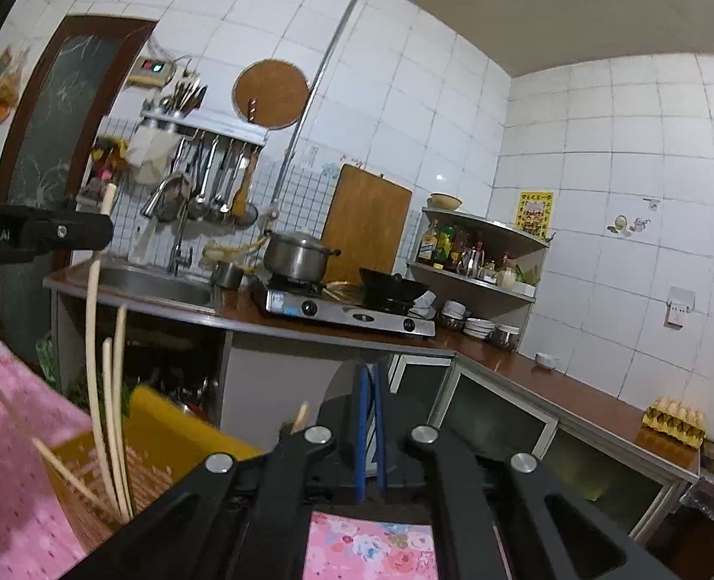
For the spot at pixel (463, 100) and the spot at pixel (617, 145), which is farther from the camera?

The spot at pixel (463, 100).

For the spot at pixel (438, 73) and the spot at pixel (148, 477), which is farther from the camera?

The spot at pixel (438, 73).

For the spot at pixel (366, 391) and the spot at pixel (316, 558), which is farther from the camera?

The spot at pixel (316, 558).

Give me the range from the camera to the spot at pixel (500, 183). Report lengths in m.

1.914 meters.

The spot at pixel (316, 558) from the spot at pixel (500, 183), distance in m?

2.191 meters.

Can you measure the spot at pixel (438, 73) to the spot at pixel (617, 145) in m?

1.147 meters.

